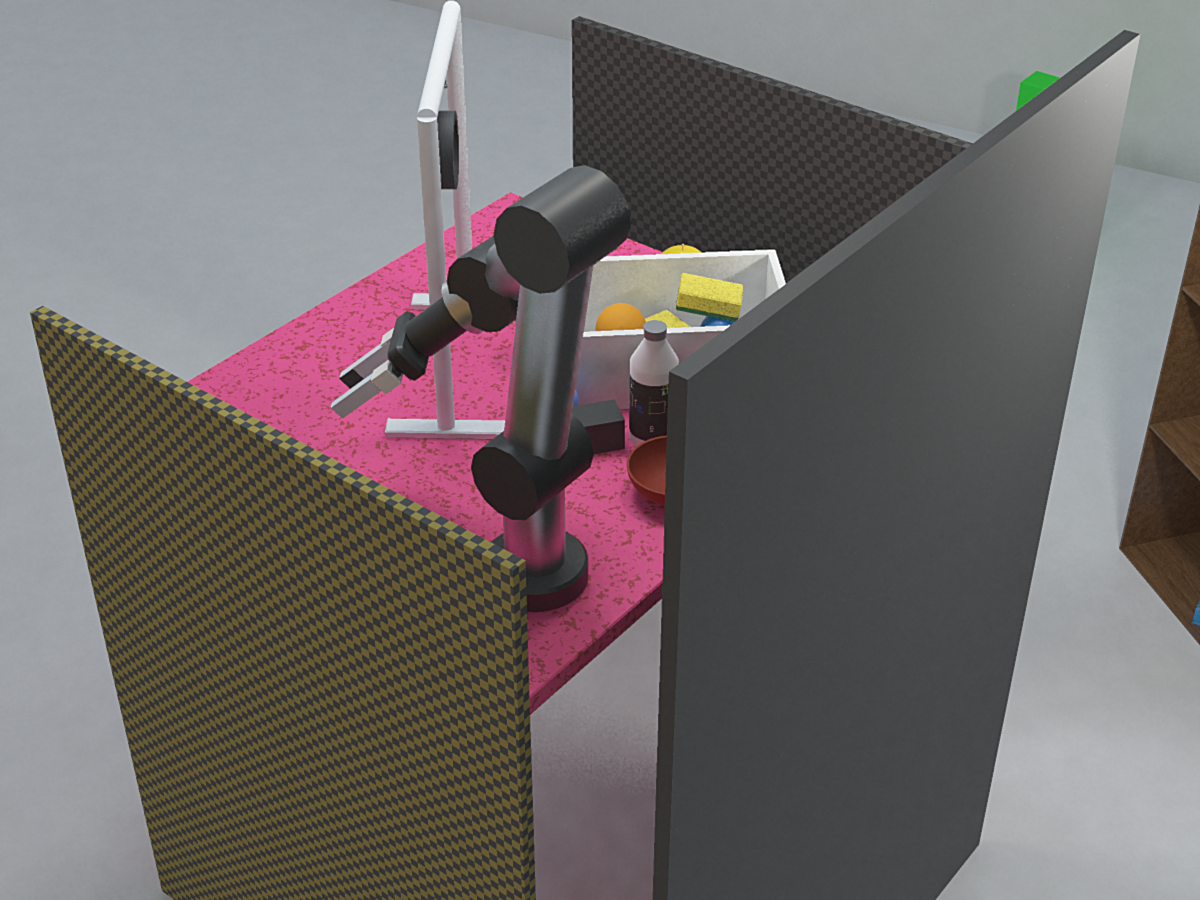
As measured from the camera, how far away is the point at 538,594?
2039 millimetres

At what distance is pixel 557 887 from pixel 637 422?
94.4 cm

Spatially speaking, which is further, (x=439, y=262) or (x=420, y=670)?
(x=439, y=262)

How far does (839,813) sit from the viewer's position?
227.6 centimetres

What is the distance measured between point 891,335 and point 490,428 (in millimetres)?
686

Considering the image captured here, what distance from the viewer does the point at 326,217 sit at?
15.096 feet

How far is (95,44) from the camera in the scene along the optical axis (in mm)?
5458

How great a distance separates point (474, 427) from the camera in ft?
7.649

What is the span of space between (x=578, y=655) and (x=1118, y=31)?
3265 millimetres

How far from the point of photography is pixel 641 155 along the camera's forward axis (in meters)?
2.890

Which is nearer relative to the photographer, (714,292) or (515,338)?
(515,338)

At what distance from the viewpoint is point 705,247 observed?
2.899 m

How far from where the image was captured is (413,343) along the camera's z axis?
2.085m

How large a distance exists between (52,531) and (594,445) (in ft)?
5.578

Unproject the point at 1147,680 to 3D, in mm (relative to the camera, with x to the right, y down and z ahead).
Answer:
(1008, 424, 3242)

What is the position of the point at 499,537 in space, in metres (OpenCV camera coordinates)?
(-0.121, 0.105, 2.115)
